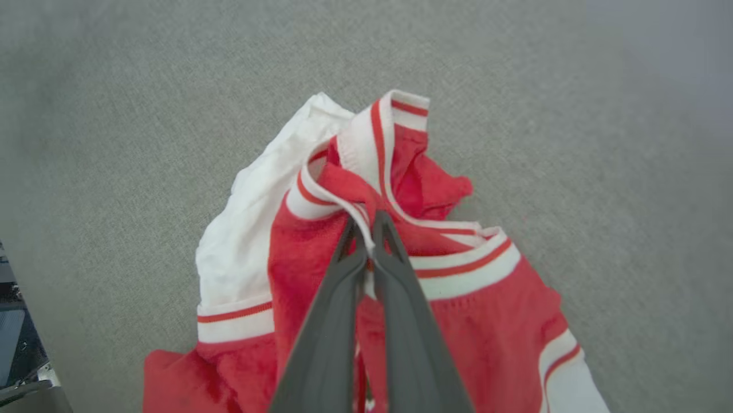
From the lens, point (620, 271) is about 16.1 centimetres away.
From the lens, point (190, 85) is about 19.3 centimetres away.
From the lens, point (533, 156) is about 17.7 centimetres away.
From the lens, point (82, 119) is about 19.8 centimetres away.
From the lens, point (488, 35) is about 20.0 centimetres away.
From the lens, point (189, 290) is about 16.9 centimetres away.
